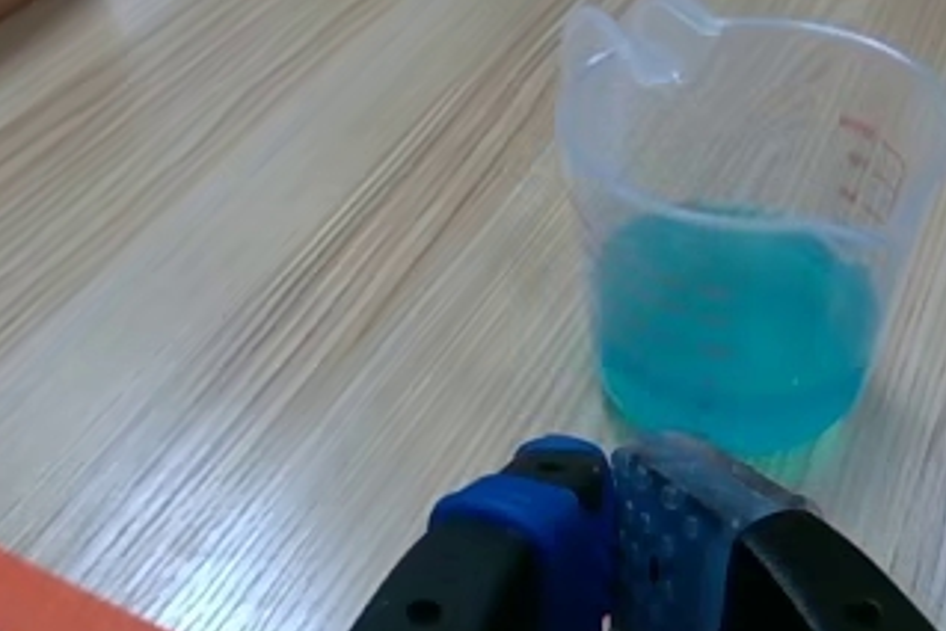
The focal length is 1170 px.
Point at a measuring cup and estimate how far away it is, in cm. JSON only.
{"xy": [754, 161], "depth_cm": 32.9}
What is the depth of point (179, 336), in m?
0.35
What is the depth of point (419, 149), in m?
0.41
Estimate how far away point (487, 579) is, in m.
0.08
